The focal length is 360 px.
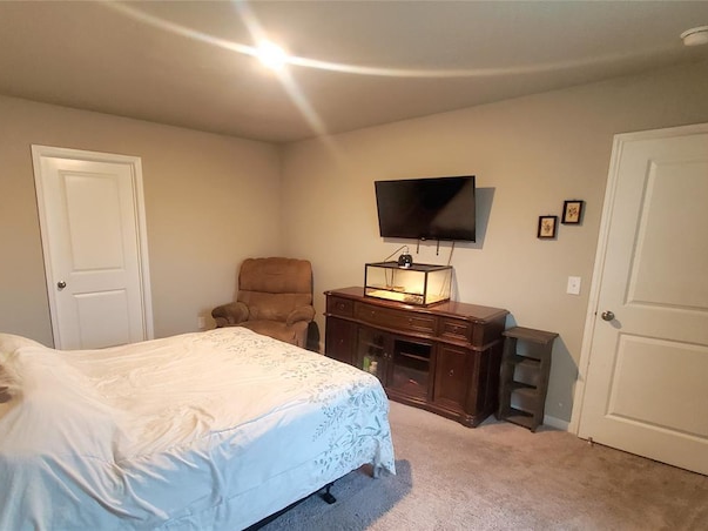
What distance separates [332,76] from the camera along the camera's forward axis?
2377 mm

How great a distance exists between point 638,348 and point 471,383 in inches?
43.0

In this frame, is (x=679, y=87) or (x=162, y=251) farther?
(x=162, y=251)

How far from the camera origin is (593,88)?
2.39 m

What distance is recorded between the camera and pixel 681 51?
1.92 m

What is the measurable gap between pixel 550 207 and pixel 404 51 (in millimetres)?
1525

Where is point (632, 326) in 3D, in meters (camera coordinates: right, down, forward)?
(1.83, 0.40, 2.34)

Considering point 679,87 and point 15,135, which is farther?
point 15,135

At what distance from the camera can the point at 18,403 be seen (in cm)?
120

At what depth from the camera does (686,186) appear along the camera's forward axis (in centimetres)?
211

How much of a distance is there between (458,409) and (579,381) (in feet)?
2.89

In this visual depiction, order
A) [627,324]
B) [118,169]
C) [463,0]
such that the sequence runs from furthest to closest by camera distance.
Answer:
[118,169] > [627,324] > [463,0]

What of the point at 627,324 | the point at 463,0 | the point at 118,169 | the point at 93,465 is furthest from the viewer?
the point at 118,169

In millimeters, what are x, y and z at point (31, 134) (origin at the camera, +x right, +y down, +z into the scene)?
(-2628, -1067, 3010)

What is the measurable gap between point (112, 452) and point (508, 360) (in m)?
2.49

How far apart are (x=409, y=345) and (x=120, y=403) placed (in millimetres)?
2058

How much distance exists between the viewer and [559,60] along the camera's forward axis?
2072 mm

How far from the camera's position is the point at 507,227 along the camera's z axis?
2843 mm

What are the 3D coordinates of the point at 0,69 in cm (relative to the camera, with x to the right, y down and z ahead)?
(-226, -125, 237)

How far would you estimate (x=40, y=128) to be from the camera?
305 centimetres

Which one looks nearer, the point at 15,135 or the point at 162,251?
the point at 15,135

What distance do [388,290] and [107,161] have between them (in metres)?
2.86

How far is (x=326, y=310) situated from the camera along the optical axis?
3.52 m
